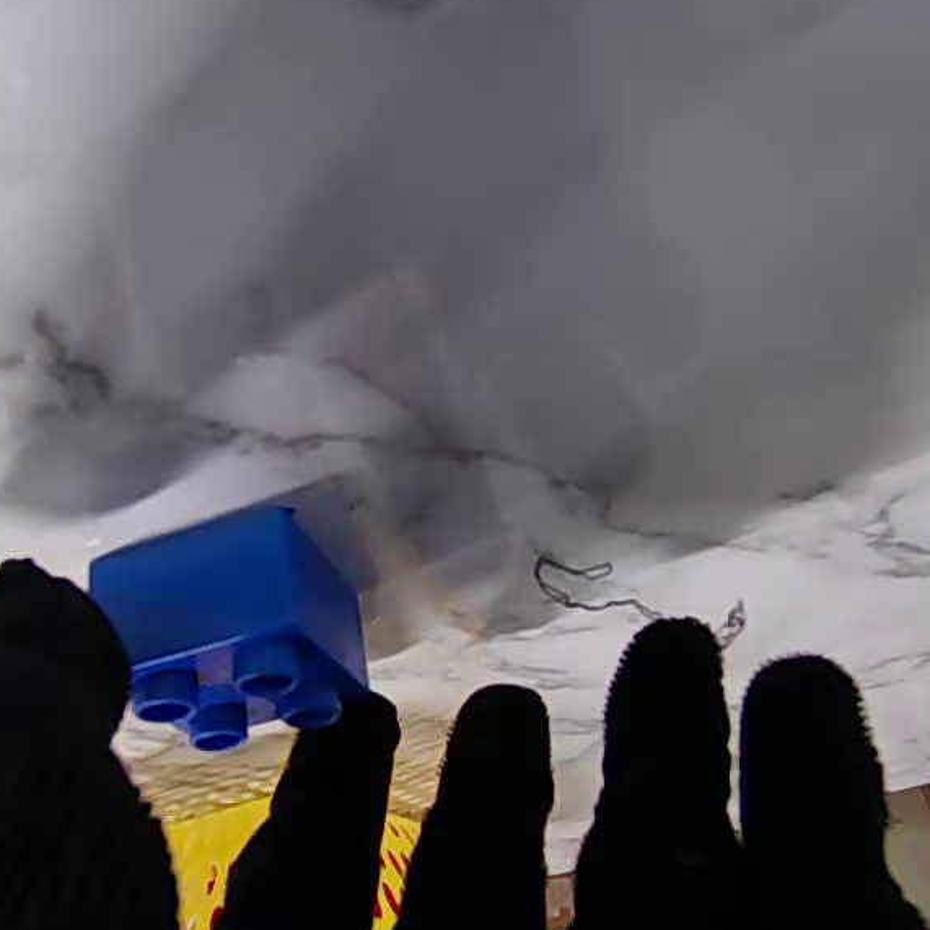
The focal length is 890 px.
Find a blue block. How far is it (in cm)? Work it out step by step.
Location: (228, 616)
Opposite edges: (201, 522), (265, 723)
Apparent size = √((265 - 201)² + (723 - 522)²) = 211 px
Physical size ≈ 3.1 cm
Distance from the camera = focal length · physical size / apparent size = 890 · 3.1 / 211 = 13.1 cm
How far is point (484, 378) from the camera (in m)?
0.110
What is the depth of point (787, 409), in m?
0.126
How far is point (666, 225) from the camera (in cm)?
9.3
